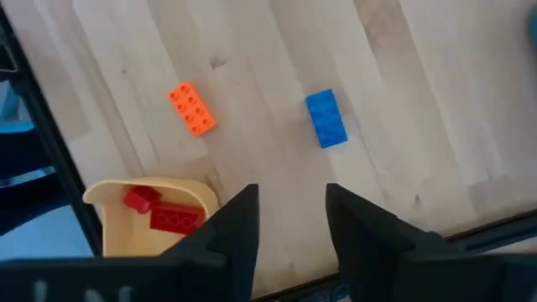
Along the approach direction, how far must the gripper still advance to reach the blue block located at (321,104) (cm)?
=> about 22.3 cm
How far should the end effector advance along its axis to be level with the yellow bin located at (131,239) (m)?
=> about 0.201 m
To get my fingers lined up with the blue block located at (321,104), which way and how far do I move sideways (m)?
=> 0.055 m to the right
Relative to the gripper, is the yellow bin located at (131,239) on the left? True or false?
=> true
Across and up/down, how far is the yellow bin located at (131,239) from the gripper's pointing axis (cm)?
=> 19.1 cm to the left, 18.2 cm down
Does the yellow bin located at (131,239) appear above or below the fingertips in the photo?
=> below
